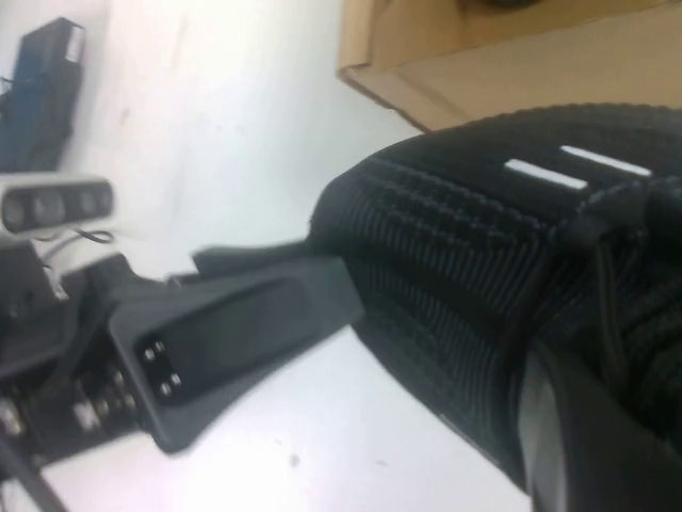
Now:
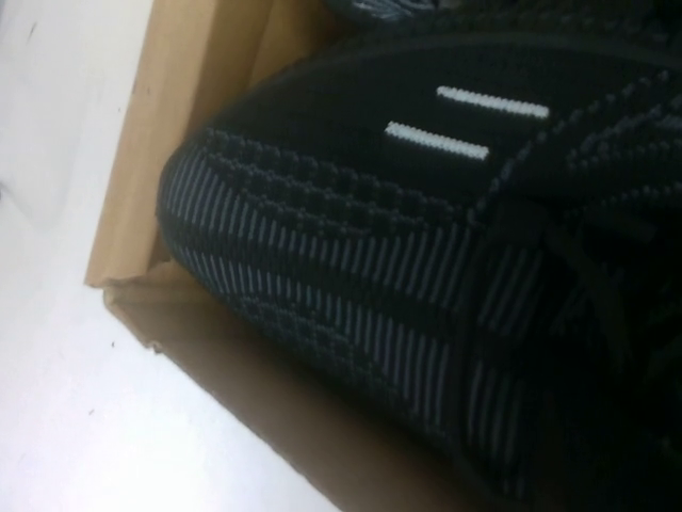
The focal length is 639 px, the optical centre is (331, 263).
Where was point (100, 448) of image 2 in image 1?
hidden
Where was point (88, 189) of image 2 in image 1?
[194, 206]
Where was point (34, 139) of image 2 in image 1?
[130, 198]
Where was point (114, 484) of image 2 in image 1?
[273, 393]
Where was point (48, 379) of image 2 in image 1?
hidden
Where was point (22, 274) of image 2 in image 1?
hidden
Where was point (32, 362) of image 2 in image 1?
hidden
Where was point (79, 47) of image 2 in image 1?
[162, 120]
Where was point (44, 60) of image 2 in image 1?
[128, 143]
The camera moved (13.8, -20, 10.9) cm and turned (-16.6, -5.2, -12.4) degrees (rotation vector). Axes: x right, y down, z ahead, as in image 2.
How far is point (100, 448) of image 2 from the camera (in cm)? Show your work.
Match in image 1: hidden, so can't triangulate
Estimated depth ≈ 44.0 cm
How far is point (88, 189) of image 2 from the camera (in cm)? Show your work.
Match in image 1: (194, 206)
Lens distortion: small
With the camera's turn undone = (194, 206) rotated by (16.6, 5.2, 12.4) degrees = (283, -12)
Disparity in y = -12 − 189 = -201 px
Pixels from centre = -12 − 263 = -275 px
Depth = (focal length × move down − pixels from centre × move ahead) / disparity = (639 × (-20) − (-275) × 10.9) / (-201) = (-12780 − (-2997.5)) / (-201) = -9782.5 / (-201) = 48.7 cm
